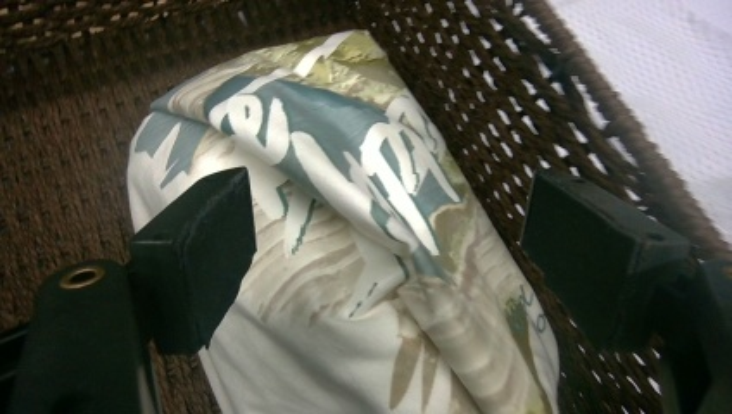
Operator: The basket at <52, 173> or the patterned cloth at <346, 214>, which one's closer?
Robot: the patterned cloth
